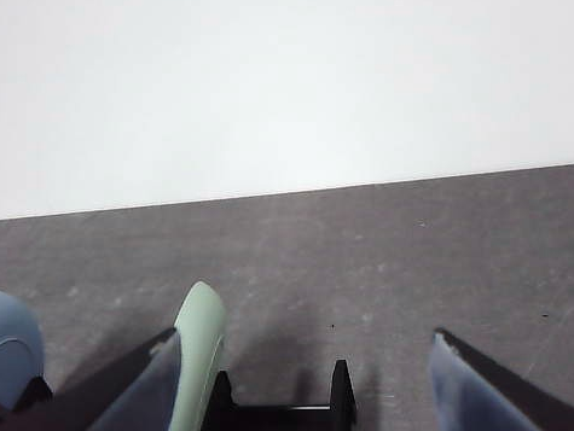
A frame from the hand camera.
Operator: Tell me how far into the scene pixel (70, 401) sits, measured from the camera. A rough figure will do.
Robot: It's 9 centimeters away.
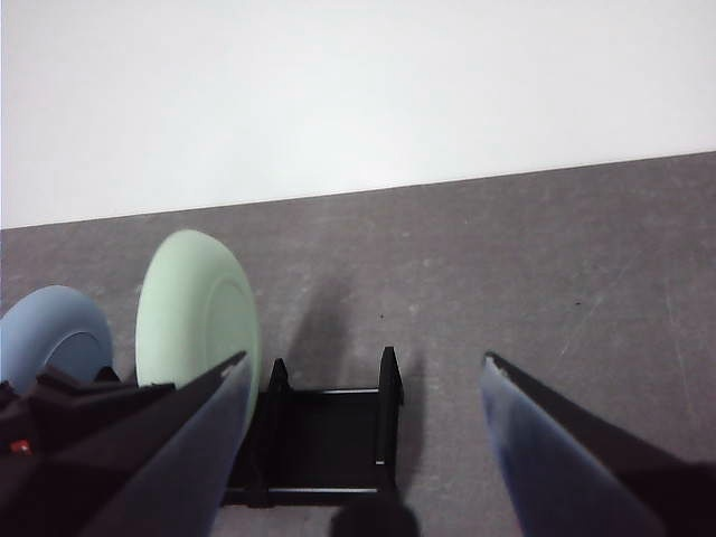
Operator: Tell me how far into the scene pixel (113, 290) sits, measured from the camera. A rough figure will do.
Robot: It's 75 centimeters away.
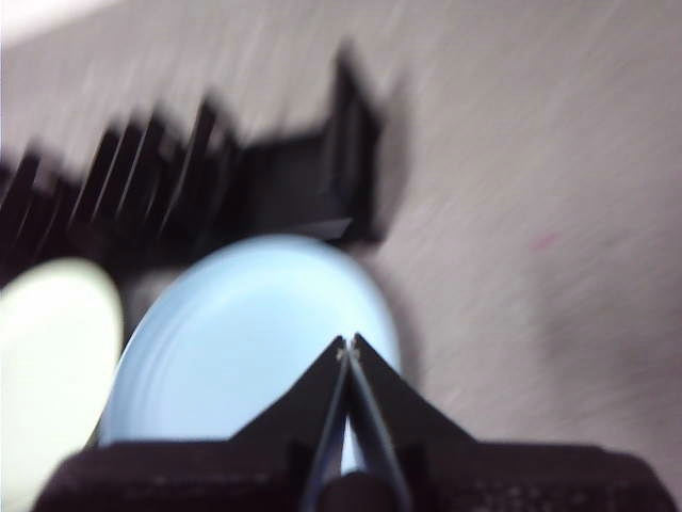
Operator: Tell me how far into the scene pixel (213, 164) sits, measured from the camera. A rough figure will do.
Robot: It's 36 centimeters away.
